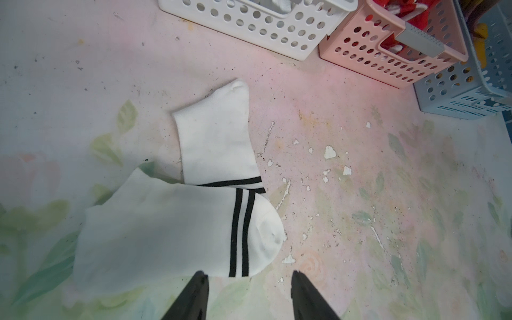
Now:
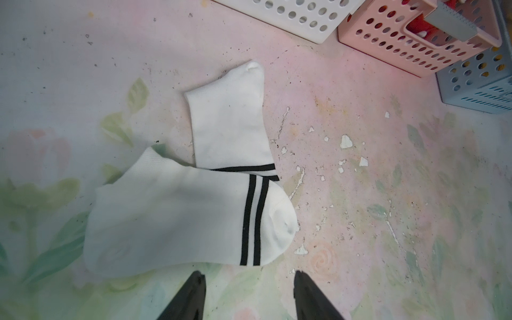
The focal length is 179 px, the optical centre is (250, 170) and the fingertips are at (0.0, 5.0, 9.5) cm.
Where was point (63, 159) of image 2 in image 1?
[53, 181]
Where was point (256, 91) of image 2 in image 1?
[241, 108]
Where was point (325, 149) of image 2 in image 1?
[310, 160]
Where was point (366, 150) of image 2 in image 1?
[349, 160]
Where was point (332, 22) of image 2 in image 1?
[312, 42]
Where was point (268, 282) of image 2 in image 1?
[257, 292]
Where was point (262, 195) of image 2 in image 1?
[248, 208]
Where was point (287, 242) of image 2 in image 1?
[274, 252]
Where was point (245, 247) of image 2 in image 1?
[233, 259]
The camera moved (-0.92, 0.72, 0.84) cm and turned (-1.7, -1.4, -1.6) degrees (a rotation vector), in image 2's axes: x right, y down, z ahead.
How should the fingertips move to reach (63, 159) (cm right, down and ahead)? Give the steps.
Match in image 1: (53, 181)
Lens distortion: small, but non-square pixels can throw off triangulation
Depth by eye ≈ 13.4 cm
Right of the camera = (x - centre x) × depth / focal length = (63 - 250) × 13.4 / 179 = -14.0 cm
Down from the camera = (y - centre y) × depth / focal length = (159 - 170) × 13.4 / 179 = -0.8 cm
Offset = (right, down, depth) - fingertips = (-14.0, -0.8, 13.4) - (0.0, 5.0, 9.5) = (-14.0, -5.8, 3.9) cm
Between the fingers? no
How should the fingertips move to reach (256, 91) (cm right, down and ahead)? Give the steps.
Match in image 1: (241, 108)
Lens distortion: small, but non-square pixels can throw off triangulation
Depth by eye ≈ 18.8 cm
Right of the camera ≈ 0.7 cm
Down from the camera ≈ -7.8 cm
Offset = (right, down, depth) - fingertips = (0.7, -7.8, 18.8) - (0.0, 5.0, 9.5) = (0.7, -12.8, 9.3) cm
Between the fingers? no
